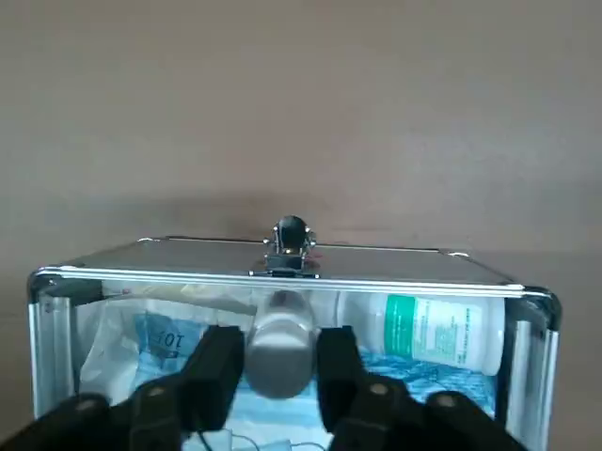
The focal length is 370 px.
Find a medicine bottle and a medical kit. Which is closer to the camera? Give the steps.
Medicine bottle: at (279, 350), depth ≈ 12.6 cm
Medical kit: at (293, 280), depth ≈ 17.0 cm
Depths: 12.6 < 17.0
Closer to the camera: medicine bottle
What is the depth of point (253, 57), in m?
0.276
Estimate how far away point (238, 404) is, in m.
0.188
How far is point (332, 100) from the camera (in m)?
0.275
